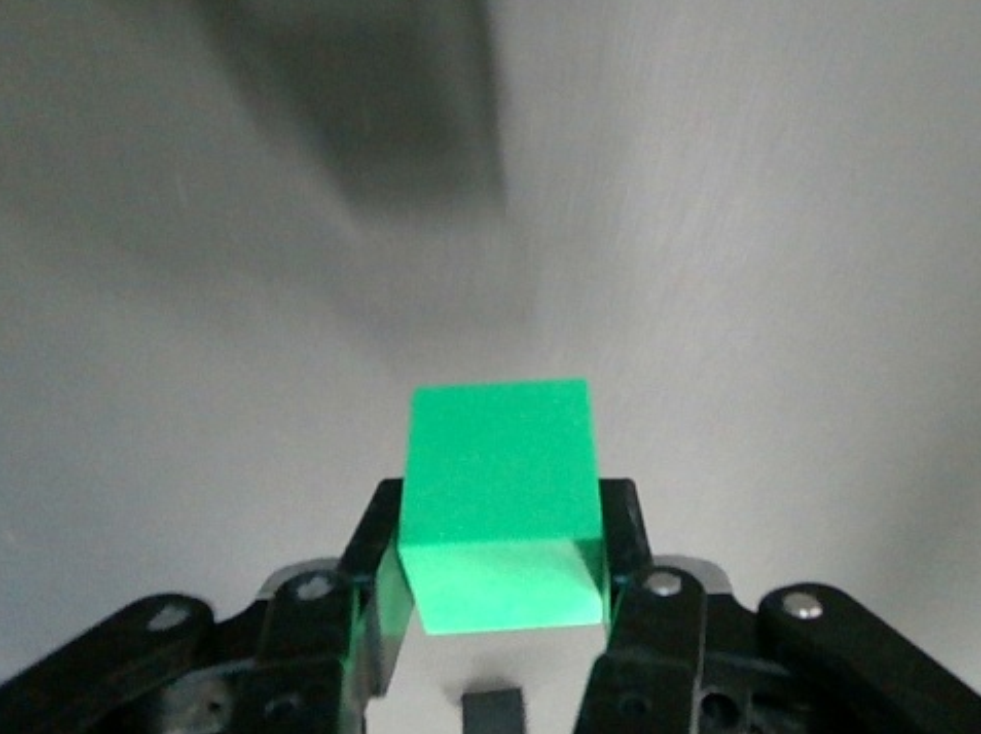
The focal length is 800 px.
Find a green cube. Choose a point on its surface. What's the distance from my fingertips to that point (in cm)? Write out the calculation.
Where the fingertips would meet: pixel (509, 558), depth ≈ 16.4 cm
Green cube: pixel (500, 535), depth ≈ 12.7 cm
Forward = object depth − fingertip depth = 12.7 − 16.4 = -3.7 cm
Right of the fingertips ≈ 0.1 cm
Down from the fingertips ≈ -1.8 cm
Total distance = √(forward² + right² + down²) = √((-3.7)² + 0.1² + (-1.8)²) = 4.1 cm
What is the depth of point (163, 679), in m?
0.102
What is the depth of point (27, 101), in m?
0.158
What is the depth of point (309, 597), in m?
0.116
